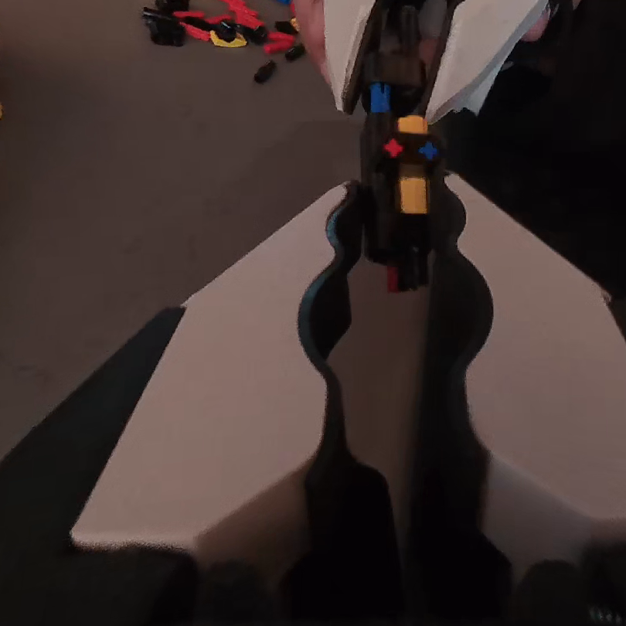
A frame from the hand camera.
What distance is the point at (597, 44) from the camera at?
The z-distance from the camera to the point at (597, 44) is 273 mm.
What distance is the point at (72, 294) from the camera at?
The z-distance from the camera to the point at (72, 294) is 216 mm.
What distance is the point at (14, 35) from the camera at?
The z-distance from the camera to the point at (14, 35) is 273 mm.
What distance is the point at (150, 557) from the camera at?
The z-distance from the camera to the point at (150, 557) is 69 mm.
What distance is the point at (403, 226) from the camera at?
The z-distance from the camera to the point at (403, 226) is 136 mm.
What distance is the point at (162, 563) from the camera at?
The z-distance from the camera to the point at (162, 563) is 68 mm.
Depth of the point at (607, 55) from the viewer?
Looking through the camera, the point at (607, 55) is about 274 mm away.
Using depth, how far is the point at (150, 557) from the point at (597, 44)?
Measured in 3D, the distance from the point at (150, 557) to the point at (597, 44) is 301 mm.
